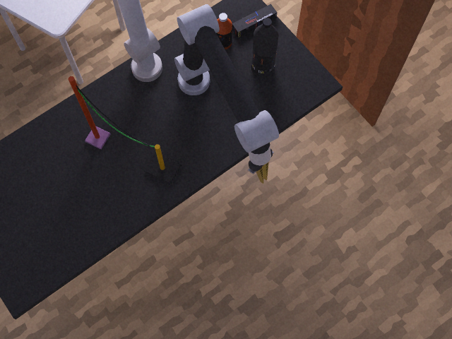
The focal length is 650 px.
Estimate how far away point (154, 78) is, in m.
2.473
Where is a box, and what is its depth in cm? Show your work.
Position in the image: (253, 20)
Edges: (234, 31), (275, 10)
Size in pixels = sqrt((275 - 234)^2 + (31 - 10)^2) = 46 px
True size ≈ 18.5 cm
Depth = focal length * true size / size in pixels = 650 * 18.5 / 46 = 261.4 cm
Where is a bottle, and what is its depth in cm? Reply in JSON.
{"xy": [224, 30], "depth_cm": 242.4}
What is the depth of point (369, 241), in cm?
306.5
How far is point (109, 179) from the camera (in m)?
2.342
